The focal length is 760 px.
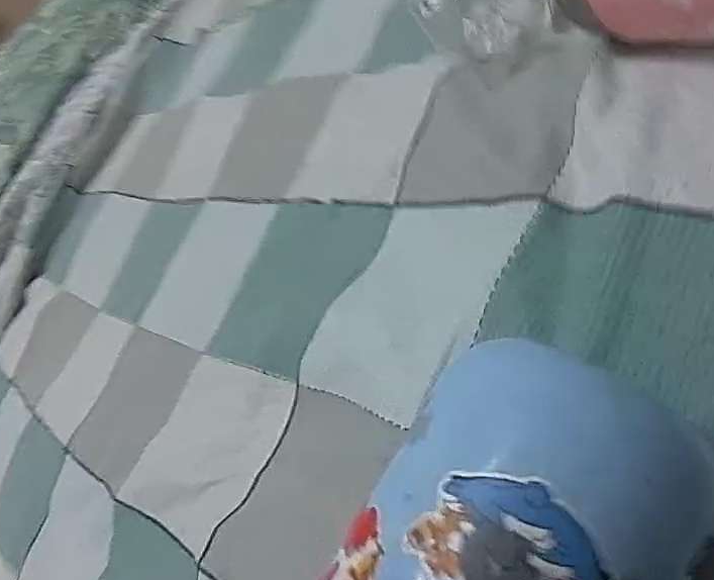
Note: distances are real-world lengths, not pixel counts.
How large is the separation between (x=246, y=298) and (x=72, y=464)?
18.1cm

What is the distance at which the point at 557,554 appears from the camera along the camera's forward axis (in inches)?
5.47

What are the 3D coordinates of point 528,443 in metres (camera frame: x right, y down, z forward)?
(0.035, 0.031, 0.150)

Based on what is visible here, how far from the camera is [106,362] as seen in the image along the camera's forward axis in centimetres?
51.5

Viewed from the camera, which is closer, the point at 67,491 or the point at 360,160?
the point at 360,160

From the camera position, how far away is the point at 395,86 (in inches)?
16.40

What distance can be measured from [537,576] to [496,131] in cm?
22.8

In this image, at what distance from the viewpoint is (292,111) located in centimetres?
49.8

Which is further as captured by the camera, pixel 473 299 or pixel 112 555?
pixel 112 555

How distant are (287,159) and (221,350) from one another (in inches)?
5.22

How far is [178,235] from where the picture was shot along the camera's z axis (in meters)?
0.53

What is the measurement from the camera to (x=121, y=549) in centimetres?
38.4

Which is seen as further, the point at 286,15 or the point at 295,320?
the point at 286,15

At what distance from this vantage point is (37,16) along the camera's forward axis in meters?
0.98

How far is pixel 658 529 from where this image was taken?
14.2 cm

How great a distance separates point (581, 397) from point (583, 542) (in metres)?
0.03

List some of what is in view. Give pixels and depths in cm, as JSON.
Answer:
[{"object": "bed", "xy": [308, 177], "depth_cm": 43.8}]

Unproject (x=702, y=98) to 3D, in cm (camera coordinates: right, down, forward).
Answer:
(12.3, -7.5, 25.1)
